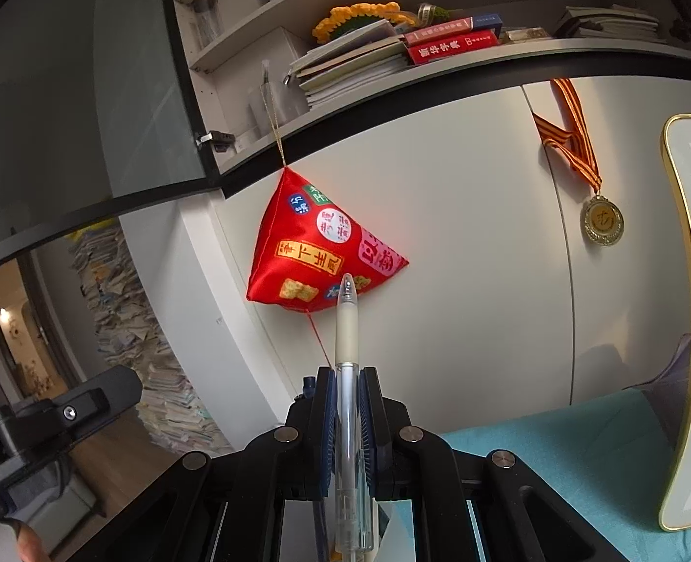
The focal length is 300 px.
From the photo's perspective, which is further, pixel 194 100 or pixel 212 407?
pixel 212 407

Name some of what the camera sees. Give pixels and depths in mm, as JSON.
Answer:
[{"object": "pen", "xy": [347, 385], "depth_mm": 113}]

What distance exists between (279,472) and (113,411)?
0.081 metres

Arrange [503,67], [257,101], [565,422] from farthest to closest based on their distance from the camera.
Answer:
[257,101], [503,67], [565,422]

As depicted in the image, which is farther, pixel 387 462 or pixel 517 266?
pixel 517 266

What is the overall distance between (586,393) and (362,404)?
50.7 cm

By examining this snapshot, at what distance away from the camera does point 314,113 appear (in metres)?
0.401

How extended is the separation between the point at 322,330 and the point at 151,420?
1.190m

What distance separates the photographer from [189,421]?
0.881m

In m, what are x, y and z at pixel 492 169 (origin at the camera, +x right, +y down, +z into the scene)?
(0.185, -0.143, 0.331)

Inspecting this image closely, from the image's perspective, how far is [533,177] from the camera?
1.028ft

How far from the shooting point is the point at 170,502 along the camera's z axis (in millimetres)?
47

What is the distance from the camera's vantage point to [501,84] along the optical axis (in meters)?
0.299

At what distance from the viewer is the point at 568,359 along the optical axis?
365mm

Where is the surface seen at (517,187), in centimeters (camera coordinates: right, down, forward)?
(21.8, -12.2, 32.5)

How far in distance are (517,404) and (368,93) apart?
0.540 m

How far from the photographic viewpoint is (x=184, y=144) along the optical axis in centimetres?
44.4

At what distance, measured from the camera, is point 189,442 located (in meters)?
0.966
